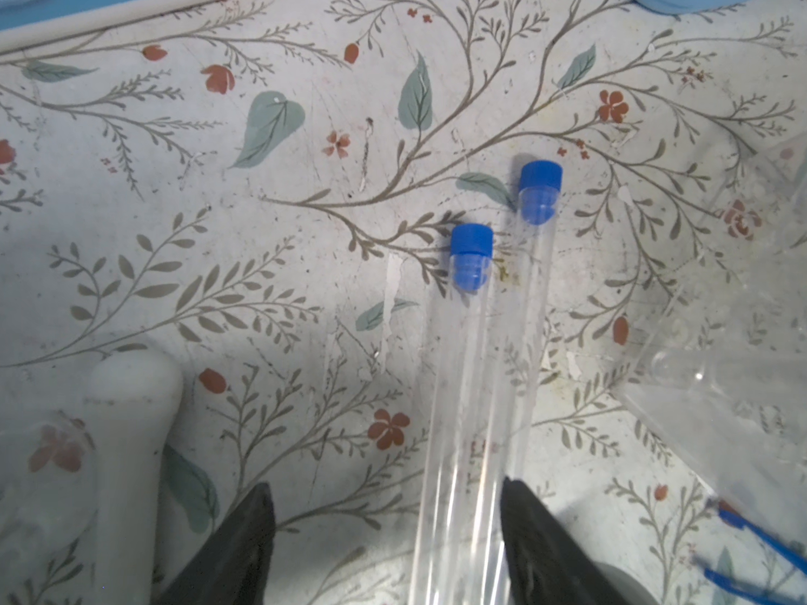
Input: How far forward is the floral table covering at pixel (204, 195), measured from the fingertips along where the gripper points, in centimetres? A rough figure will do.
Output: 7 cm
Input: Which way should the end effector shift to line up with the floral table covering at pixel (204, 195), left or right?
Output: left
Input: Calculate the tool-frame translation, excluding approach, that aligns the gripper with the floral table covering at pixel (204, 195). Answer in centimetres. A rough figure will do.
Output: left by 6 cm, up by 6 cm
